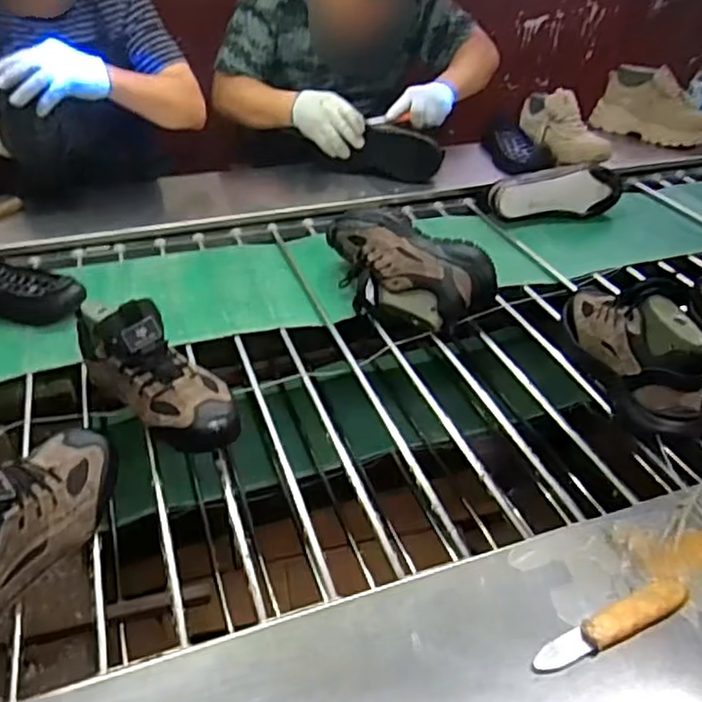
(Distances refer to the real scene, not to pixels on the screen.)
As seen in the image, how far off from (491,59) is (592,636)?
132.2 centimetres

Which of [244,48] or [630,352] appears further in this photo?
[244,48]

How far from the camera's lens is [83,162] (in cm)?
125.8

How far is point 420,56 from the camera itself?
1.539 metres

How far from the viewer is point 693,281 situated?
41.32 inches

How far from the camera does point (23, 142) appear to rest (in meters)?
1.152

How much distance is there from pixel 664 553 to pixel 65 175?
116.0 cm

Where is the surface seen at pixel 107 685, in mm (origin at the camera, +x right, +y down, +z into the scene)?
(-189, 259, 514)

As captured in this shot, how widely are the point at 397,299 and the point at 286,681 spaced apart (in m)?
0.596

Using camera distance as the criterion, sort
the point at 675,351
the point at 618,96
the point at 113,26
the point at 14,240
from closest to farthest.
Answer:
the point at 675,351 → the point at 14,240 → the point at 113,26 → the point at 618,96

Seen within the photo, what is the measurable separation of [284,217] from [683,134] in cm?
96.8

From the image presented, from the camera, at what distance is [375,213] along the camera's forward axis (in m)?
1.088

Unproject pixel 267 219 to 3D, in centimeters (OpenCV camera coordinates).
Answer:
(-16.0, -25.4, 128.2)

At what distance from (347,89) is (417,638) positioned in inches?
50.74

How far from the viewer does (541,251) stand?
1227 mm

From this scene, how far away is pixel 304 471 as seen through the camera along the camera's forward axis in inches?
46.19

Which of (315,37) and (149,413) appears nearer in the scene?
(149,413)

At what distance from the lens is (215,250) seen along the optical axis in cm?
120.3

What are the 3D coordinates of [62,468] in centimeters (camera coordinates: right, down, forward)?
(-28.5, 11.6, 65.6)

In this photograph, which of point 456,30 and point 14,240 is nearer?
point 14,240

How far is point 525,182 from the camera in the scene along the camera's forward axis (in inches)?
48.91

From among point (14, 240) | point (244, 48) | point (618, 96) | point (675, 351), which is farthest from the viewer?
point (618, 96)

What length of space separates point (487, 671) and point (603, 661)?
96 mm
